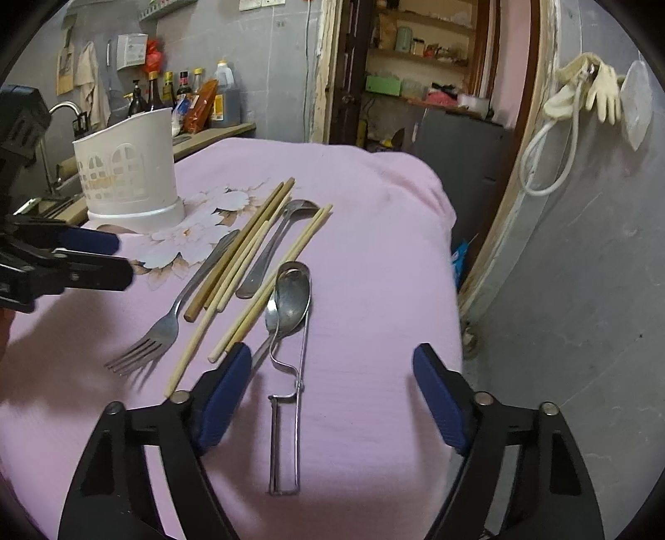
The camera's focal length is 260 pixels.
- Farther one, the spot at 363,191 or the spot at 228,122?
= spot at 228,122
- Which is further into the scene, the spot at 181,286 or the spot at 475,224?
= spot at 475,224
- What's the distance from my viewpoint to the spot at 165,391, in inches?
= 4.5
